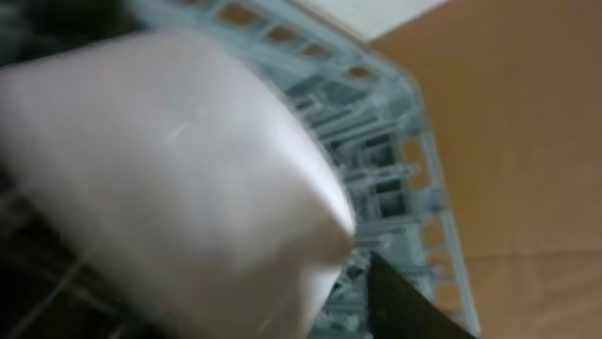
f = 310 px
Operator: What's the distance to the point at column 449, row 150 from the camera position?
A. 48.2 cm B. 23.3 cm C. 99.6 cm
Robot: A
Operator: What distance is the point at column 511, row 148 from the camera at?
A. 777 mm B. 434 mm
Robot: B
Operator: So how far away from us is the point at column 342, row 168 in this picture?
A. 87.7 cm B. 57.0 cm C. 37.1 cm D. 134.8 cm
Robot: C
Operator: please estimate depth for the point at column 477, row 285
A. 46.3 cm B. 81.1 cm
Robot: A
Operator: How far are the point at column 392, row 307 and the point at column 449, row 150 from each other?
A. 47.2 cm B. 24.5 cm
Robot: A
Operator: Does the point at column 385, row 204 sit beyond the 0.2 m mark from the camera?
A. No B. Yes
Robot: B
